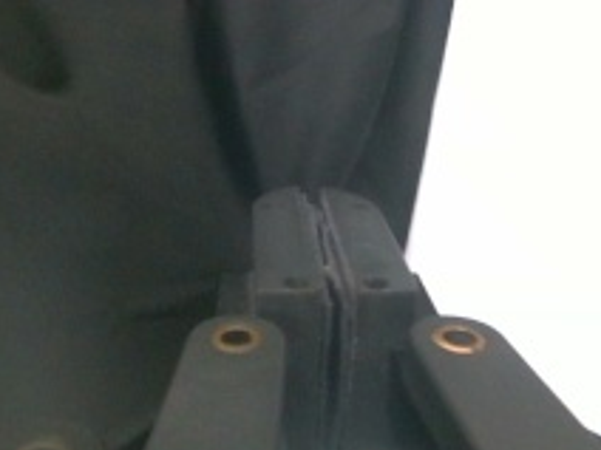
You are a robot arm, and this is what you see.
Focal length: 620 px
Depth-wise, the surface at (199, 216) or the surface at (534, 7): which comes first?
Answer:
The surface at (199, 216)
Depth-wise, the surface at (517, 1) or the surface at (208, 97): which comes first?
Answer:
The surface at (208, 97)
What depth would a depth sensor at the camera report for the surface at (500, 111)? Use m.
Answer:
~0.17 metres
